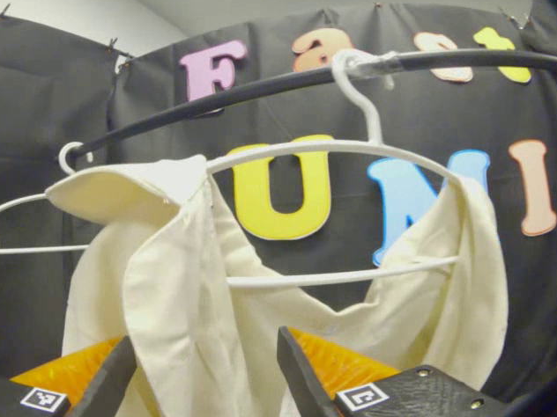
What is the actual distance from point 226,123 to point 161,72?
478 mm

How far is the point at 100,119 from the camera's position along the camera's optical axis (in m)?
0.99

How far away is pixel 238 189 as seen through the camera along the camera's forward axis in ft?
2.79

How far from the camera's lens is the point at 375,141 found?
0.20m

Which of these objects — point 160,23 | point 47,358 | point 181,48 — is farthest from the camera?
point 160,23

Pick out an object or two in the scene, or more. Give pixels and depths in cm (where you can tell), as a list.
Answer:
- shirt (204, 332): 12.1 cm
- hanger (347, 146)

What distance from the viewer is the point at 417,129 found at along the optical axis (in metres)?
0.75

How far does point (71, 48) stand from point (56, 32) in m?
0.15

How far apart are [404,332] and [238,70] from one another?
1.03 meters

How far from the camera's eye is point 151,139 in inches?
38.60

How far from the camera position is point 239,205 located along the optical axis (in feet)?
2.77

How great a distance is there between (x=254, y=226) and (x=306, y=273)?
0.706 ft

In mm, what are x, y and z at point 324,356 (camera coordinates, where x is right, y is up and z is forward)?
(26, -75, 111)

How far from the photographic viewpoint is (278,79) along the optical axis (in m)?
0.24

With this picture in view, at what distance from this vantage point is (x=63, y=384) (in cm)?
6.1

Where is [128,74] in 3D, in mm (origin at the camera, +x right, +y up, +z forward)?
(-680, 746, 1068)

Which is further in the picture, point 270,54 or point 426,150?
point 270,54

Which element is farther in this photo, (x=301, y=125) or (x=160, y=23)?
(x=160, y=23)
